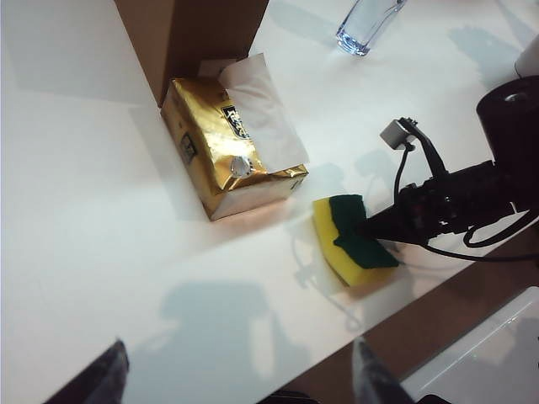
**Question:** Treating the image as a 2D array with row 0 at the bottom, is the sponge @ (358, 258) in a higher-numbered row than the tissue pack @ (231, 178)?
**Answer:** no

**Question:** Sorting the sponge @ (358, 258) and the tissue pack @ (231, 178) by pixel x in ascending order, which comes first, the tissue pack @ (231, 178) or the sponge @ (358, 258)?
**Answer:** the tissue pack

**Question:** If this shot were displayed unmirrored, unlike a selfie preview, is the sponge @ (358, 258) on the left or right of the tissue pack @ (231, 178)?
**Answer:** right

